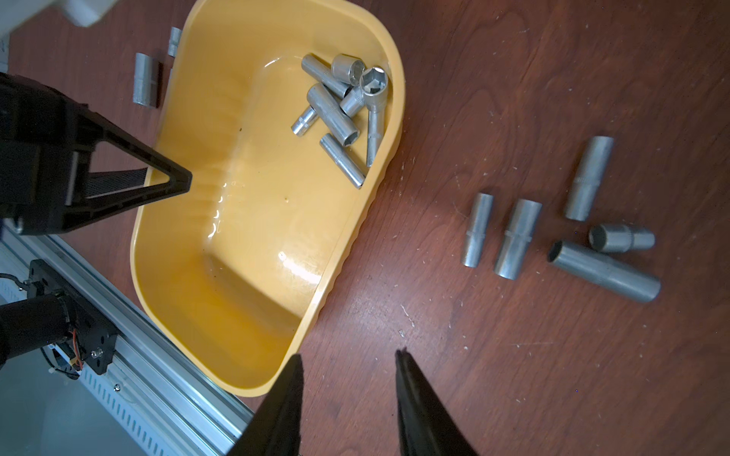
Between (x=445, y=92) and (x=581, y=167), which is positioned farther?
(x=445, y=92)

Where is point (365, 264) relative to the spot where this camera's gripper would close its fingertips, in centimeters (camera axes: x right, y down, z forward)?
(0.8, -2.1, 11.1)

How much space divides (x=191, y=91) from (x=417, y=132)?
171 millimetres

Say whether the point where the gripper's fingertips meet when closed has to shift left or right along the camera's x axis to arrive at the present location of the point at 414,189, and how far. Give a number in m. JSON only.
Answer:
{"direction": "right", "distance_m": 0.043}

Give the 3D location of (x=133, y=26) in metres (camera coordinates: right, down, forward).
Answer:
(-0.242, -0.203, 0.279)

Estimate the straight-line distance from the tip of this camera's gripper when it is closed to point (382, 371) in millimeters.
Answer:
131

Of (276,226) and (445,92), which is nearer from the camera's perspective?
(445,92)

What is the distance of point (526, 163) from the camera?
16.4cm

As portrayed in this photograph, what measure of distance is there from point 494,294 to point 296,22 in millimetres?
219

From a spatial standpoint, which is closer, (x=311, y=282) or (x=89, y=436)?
(x=311, y=282)

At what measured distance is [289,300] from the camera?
231mm

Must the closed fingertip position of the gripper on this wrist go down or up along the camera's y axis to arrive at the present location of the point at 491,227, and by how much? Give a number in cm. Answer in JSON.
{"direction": "up", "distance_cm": 4.9}

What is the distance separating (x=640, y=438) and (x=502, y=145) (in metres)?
0.185

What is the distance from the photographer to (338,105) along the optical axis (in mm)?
192

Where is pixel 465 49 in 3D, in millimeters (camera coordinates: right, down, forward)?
(74, -110, 171)

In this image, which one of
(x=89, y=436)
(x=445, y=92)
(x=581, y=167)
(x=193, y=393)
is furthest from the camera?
(x=89, y=436)

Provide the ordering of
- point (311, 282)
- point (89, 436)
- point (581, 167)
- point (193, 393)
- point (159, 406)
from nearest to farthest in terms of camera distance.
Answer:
point (581, 167) < point (311, 282) < point (193, 393) < point (159, 406) < point (89, 436)

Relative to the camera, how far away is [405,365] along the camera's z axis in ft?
0.285

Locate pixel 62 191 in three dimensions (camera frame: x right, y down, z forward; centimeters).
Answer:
(-15.1, -1.6, 13.2)

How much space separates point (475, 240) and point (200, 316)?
9.07 inches

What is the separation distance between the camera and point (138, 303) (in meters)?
0.313

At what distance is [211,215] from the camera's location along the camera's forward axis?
25.0 centimetres

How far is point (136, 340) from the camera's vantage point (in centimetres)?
31.8

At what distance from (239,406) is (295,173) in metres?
0.237

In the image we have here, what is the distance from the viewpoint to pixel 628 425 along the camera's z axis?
6.12 inches

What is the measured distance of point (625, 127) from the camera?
14.6cm

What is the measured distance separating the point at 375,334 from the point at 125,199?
19.7 centimetres
